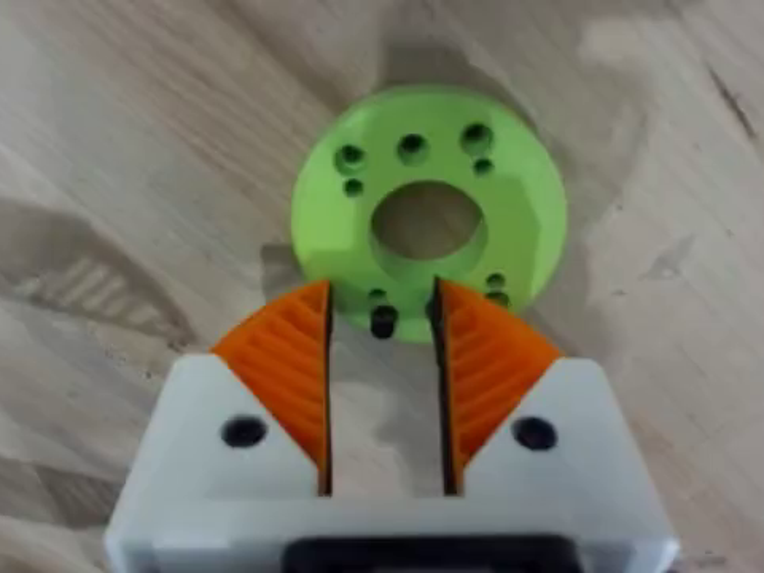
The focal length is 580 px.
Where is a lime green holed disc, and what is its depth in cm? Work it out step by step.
Location: (422, 134)
Edges: (297, 252), (555, 166)
Size in pixels = √((555 − 297)² + (252 − 166)²) = 272 px
True size ≈ 9.2 cm
Depth = focal length × true size ÷ size in pixels = 580 × 9.2 ÷ 272 = 19.6 cm
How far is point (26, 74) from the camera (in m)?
0.187
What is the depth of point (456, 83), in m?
0.181
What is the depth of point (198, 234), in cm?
21.2
